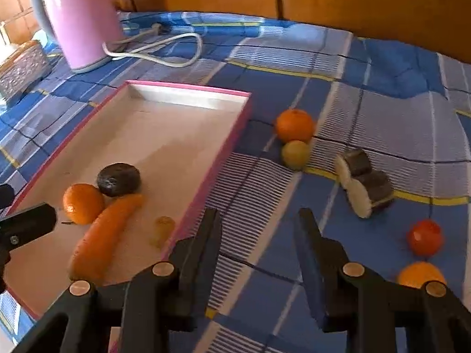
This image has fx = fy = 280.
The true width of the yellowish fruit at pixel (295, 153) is 0.026 meters.
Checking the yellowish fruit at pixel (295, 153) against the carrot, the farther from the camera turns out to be the yellowish fruit.
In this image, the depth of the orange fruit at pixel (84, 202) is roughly 0.206 meters.
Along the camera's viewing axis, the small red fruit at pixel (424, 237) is 0.174 meters out.
